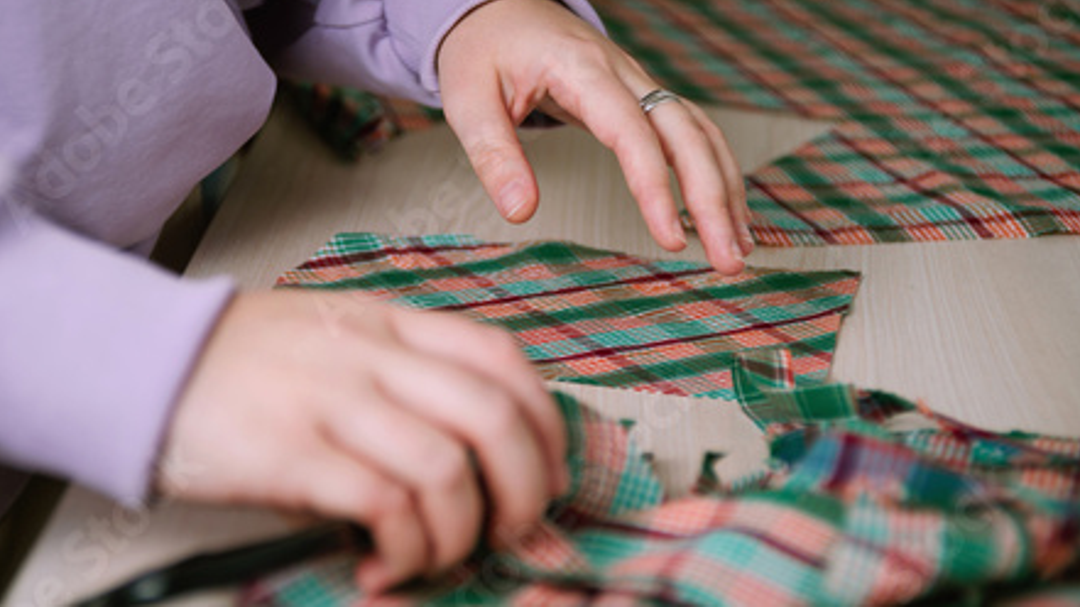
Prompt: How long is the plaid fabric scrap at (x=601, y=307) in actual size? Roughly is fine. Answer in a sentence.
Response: In real life, the plaid fabric scrap at (x=601, y=307) is about 25 cm long.

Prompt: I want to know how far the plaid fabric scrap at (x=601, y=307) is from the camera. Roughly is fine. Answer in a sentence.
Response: Relative to the camera, the plaid fabric scrap at (x=601, y=307) sits at a depth of 79 cm.

